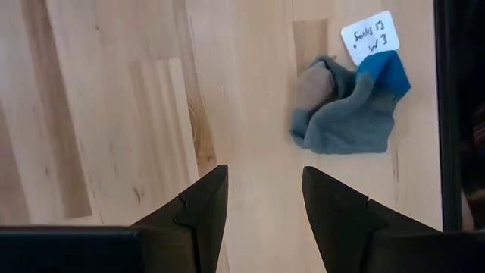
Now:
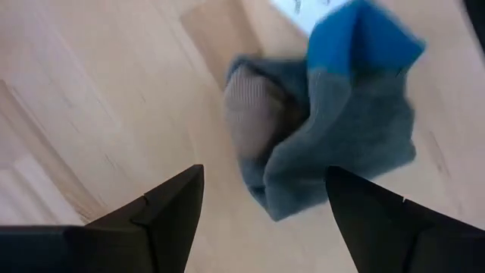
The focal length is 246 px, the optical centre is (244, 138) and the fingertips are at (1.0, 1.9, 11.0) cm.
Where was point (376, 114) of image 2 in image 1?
[374, 117]
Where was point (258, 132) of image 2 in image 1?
[315, 98]
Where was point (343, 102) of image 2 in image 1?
[364, 99]
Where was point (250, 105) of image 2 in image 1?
[318, 81]
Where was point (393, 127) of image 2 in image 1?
[381, 127]
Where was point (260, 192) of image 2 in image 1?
[296, 134]
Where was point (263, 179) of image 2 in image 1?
[309, 121]
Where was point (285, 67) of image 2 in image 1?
[342, 70]
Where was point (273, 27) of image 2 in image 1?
[338, 50]
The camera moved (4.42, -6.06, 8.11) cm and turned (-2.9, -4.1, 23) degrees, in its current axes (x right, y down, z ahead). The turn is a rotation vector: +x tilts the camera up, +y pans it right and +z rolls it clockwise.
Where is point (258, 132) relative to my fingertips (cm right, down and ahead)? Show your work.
Match in image 1: (315, 98)
Lens distortion: small
With the camera's turn undone = (315, 98) rotated by (2.9, 4.1, -23) degrees = (310, 55)
Disparity in y = 55 - 132 = -77 px
Pixels from centre = 55 - 138 = -83 px
Depth = (focal length * move down - pixels from centre * move ahead) / disparity = (246 * (-6.06) - (-83) * 8.11) / (-77) = (-1490.76 - (-673.13)) / (-77) = -817.63 / (-77) = 10.6 cm
Right of the camera = (x - centre x) * depth / focal length = (258 - 244) * 10.6 / 246 = 0.6 cm
Down from the camera = (y - centre y) * depth / focal length = (132 - 138) * 10.6 / 246 = -0.3 cm
Offset = (right, down, depth) - fingertips = (0.6, -0.3, 10.6) - (1.0, 1.9, 11.0) = (-0.4, -2.2, -0.4) cm
If I closed now, would that point be between the fingertips? no
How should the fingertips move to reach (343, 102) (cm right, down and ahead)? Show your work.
Match in image 1: (364, 99)
Lens distortion: small
With the camera's turn undone = (364, 99) rotated by (2.9, 4.1, -23) degrees = (359, 35)
Disparity in y = 35 - 102 = -67 px
Pixels from centre = 35 - 138 = -103 px
Depth = (focal length * move down - pixels from centre * move ahead) / disparity = (246 * (-6.06) - (-103) * 8.11) / (-67) = (-1490.76 - (-835.33)) / (-67) = -655.43 / (-67) = 9.8 cm
Right of the camera = (x - centre x) * depth / focal length = (343 - 244) * 9.8 / 246 = 3.9 cm
Down from the camera = (y - centre y) * depth / focal length = (102 - 138) * 9.8 / 246 = -1.4 cm
Offset = (right, down, depth) - fingertips = (3.9, -1.4, 9.8) - (1.0, 1.9, 11.0) = (2.9, -3.3, -1.2) cm
If I closed now, would that point be between the fingertips? no
